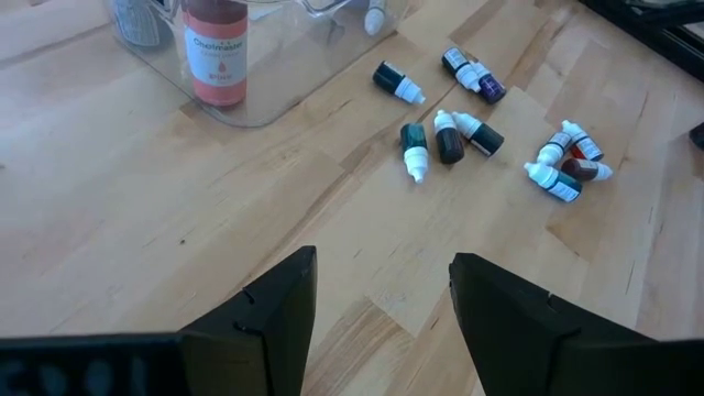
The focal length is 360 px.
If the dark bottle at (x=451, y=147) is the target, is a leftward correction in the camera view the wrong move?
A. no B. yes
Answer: B.
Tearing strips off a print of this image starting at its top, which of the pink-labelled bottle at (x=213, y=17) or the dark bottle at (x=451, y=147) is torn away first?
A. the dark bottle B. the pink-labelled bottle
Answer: B.
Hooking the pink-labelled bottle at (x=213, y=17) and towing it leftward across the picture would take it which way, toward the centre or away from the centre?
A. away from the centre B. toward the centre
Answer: A.
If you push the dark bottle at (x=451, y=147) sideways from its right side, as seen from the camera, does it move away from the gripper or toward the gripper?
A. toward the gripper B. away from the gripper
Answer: A.
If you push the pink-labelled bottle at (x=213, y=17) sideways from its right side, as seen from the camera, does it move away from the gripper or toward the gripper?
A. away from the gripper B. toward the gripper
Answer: A.
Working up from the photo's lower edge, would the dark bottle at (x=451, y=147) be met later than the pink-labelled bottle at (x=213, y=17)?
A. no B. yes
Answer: A.
